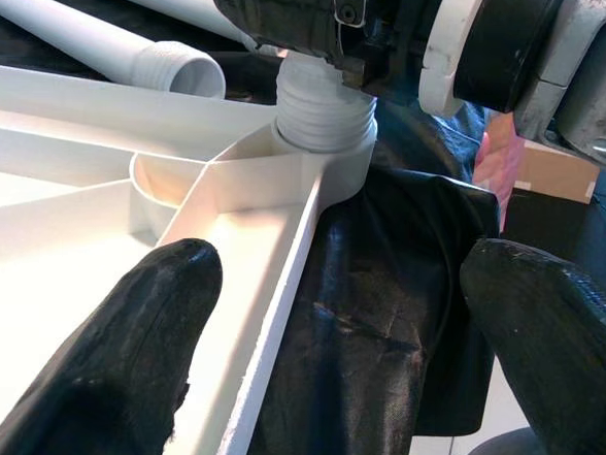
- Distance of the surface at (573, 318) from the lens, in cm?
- That's 6.5 cm.
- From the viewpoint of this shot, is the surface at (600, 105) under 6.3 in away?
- yep
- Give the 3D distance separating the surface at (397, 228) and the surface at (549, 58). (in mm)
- 99 mm or so.
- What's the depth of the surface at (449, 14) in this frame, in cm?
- Approximately 11.2 cm.
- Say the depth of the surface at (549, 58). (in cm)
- That's 10.7 cm.
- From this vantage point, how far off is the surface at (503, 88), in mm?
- About 116 mm from the camera.
